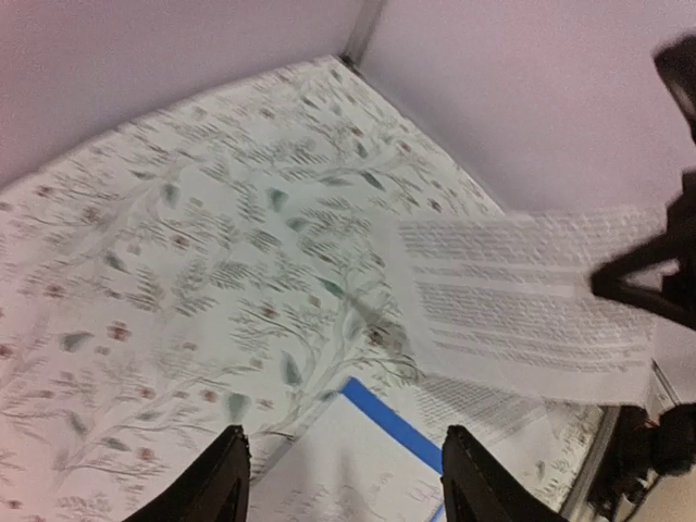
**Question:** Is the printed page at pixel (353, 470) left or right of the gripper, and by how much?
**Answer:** Right by 0.7cm

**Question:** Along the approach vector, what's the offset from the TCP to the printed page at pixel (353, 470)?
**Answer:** 12.3cm

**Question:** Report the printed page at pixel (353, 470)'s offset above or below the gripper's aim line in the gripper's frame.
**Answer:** Down by 20.9cm

